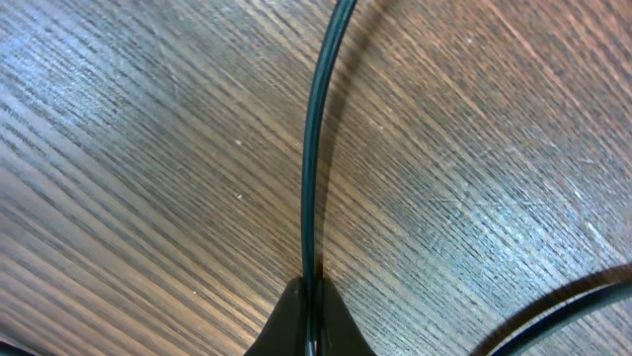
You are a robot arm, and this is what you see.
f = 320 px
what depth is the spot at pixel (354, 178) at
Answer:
That's 8.2 cm.
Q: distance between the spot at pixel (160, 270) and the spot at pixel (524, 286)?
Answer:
approx 10.8 cm
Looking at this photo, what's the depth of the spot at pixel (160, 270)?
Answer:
Approximately 10.0 cm.
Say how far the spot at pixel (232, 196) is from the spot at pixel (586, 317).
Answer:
Looks like 10.6 cm.
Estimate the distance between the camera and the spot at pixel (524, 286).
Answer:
Looks like 8.9 cm.
